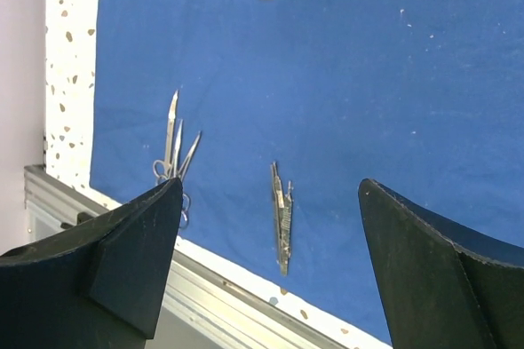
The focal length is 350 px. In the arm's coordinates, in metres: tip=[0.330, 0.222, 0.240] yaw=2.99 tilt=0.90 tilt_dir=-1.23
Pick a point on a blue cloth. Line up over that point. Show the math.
Blue cloth: at (411, 86)
Spot straight below the gripper: (387, 141)
Gap right in the image ≈ 0.019 m
Gap up in the image ≈ 0.053 m
Image right, in the arm's axes = (cos(yaw), sin(yaw)) = (cos(2.99), sin(2.99)) = (-0.989, 0.151)
Image up, in the arm's axes = (-sin(yaw), cos(yaw)) = (-0.151, -0.989)
Move = gap right × image right + gap up × image up = 0.019 × (-0.989, 0.151) + 0.053 × (-0.151, -0.989) = (-0.027, -0.050) m
Target = tip + move = (0.330, 0.222) + (-0.027, -0.050) = (0.303, 0.172) m
Length of the move = √((-0.027)² + (-0.050)²) = 0.057 m
Lined up to begin with (within 0.02 m)? 0.057 ≥ 0.02, so no
